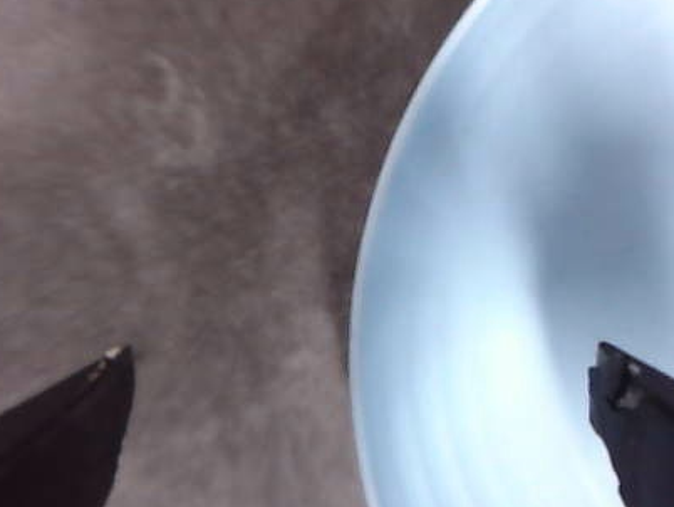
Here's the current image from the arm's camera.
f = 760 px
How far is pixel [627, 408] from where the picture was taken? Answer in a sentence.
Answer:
From the viewpoint of this photo, pixel [627, 408] is 12 centimetres away.
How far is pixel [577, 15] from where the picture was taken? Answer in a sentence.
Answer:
From the viewpoint of this photo, pixel [577, 15] is 14 centimetres away.
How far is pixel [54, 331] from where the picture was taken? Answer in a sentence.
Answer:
From the viewpoint of this photo, pixel [54, 331] is 16 centimetres away.
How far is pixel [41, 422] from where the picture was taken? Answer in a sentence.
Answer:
From the viewpoint of this photo, pixel [41, 422] is 10 centimetres away.
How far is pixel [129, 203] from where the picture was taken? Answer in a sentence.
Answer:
From the viewpoint of this photo, pixel [129, 203] is 15 centimetres away.
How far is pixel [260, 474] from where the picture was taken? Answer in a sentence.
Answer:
From the viewpoint of this photo, pixel [260, 474] is 16 centimetres away.
